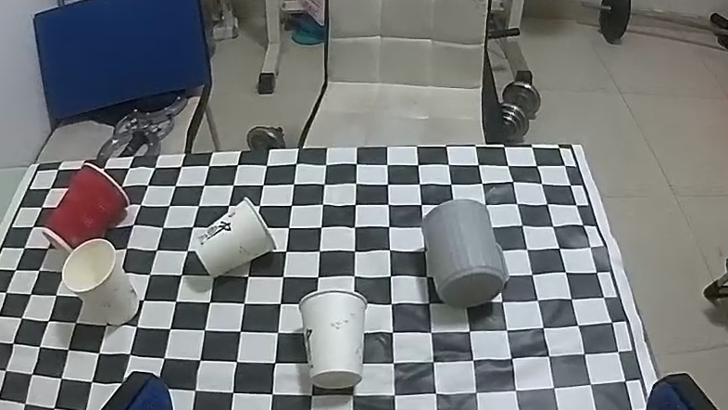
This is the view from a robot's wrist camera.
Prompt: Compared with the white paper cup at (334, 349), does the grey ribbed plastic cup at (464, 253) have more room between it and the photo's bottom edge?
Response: yes

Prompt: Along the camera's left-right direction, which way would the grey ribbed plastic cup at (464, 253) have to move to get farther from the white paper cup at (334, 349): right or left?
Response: right

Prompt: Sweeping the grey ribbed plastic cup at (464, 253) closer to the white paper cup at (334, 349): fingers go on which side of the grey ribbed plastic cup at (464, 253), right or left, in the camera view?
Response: right

